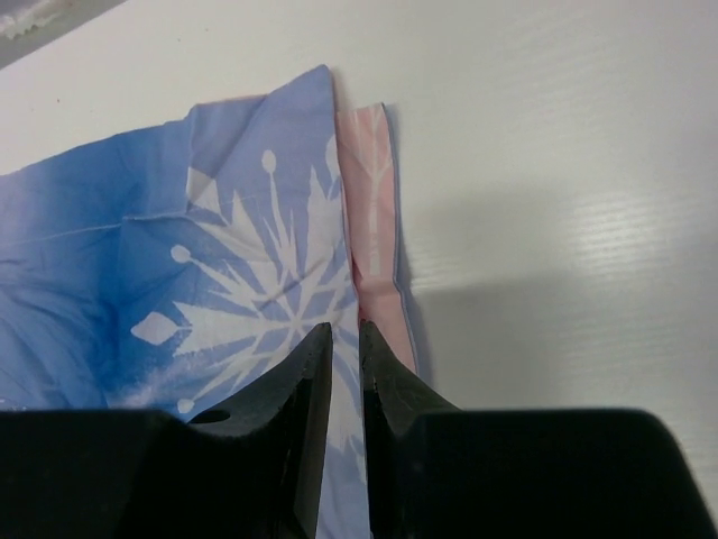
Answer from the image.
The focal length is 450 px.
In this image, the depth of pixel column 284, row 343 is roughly 20.8 cm.
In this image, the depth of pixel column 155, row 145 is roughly 23.5 cm.
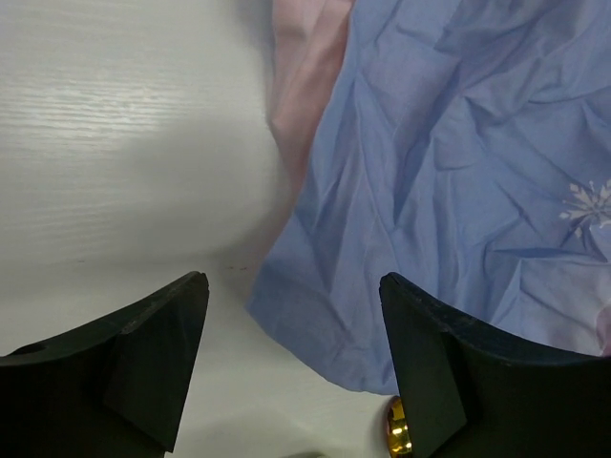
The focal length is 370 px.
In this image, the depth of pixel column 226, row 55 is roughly 16.6 cm.
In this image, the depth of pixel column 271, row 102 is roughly 17.7 cm.
